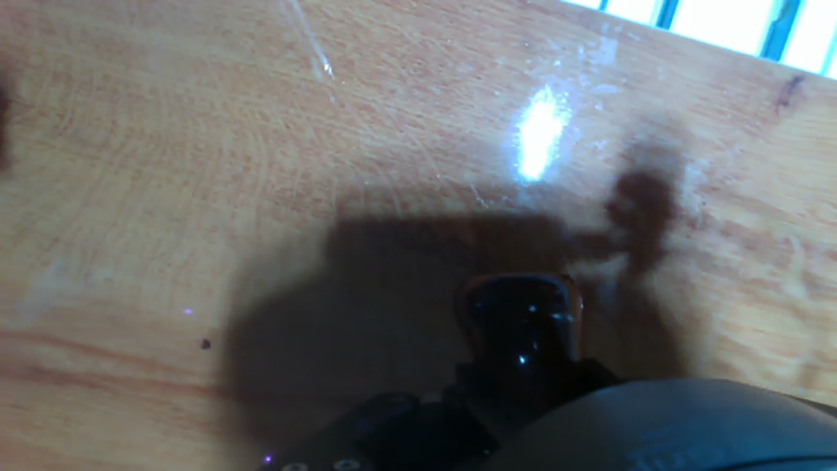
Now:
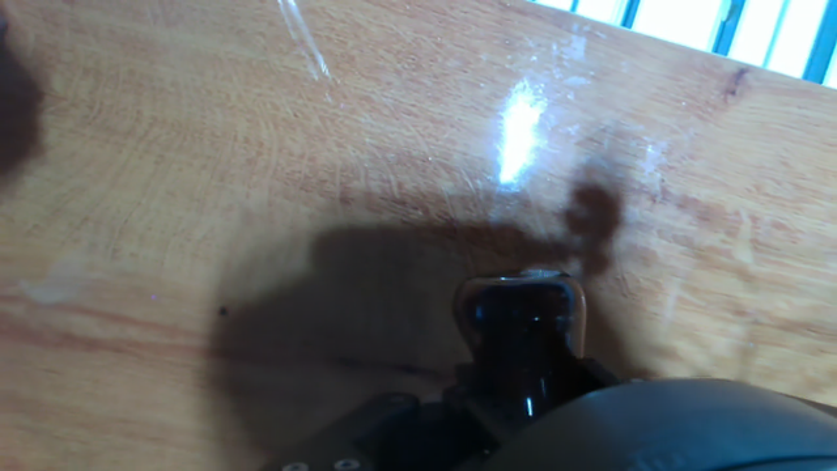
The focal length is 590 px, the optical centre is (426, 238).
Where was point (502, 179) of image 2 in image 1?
[520, 200]
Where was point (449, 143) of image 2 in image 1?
[459, 158]
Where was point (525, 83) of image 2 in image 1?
[546, 91]
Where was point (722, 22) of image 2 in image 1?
[772, 24]
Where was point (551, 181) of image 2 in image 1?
[575, 202]
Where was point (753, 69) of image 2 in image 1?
[810, 77]
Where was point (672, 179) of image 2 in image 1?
[714, 202]
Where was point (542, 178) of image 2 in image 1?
[564, 199]
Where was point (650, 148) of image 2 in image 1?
[689, 166]
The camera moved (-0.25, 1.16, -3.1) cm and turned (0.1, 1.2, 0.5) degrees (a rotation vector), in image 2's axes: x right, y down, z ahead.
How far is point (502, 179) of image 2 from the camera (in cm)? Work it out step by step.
In image 1: (520, 200)
Lens distortion: small
Without the rotation = (520, 200) rotated by (-0.1, -1.2, -0.5) degrees = (507, 200)
Parallax in y = 200 - 179 = 21 px
Pixels from centre = 200 - 238 = -38 px
Depth = (focal length * move down - pixels from centre * move ahead) / parallax = (590 * 1.16 - (-38) * (-3.1)) / 21 = (684.4 - 117.8) / 21 = 566.6 / 21 = 27.0 cm
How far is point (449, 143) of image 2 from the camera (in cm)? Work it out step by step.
In image 1: (459, 158)
Lens distortion: small
Without the rotation = (459, 158) rotated by (-0.1, -1.2, -0.5) degrees = (446, 159)
Parallax in y = 159 - 143 = 16 px
Pixels from centre = 159 - 238 = -79 px
Depth = (focal length * move down - pixels from centre * move ahead) / parallax = (590 * 1.16 - (-79) * (-3.1)) / 16 = (684.4 - 244.9) / 16 = 439.5 / 16 = 27.5 cm
